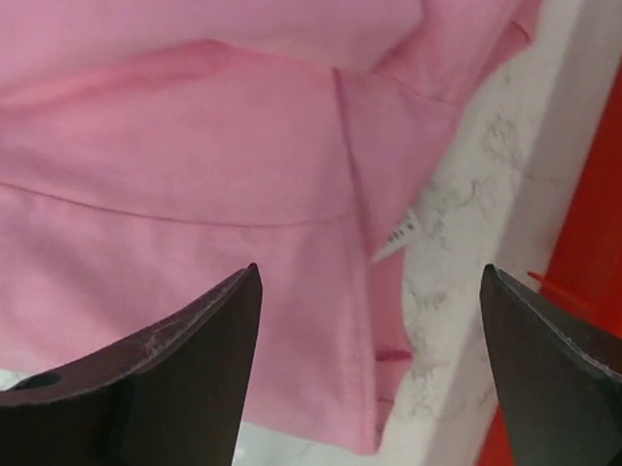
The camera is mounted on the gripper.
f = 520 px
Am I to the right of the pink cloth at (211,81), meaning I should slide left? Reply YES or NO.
YES
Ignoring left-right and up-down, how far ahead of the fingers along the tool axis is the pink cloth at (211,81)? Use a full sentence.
The along-axis distance from the fingertips to the pink cloth at (211,81) works out to 85 mm.
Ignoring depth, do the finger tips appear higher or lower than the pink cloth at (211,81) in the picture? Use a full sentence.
In the picture, the finger tips appear lower than the pink cloth at (211,81).
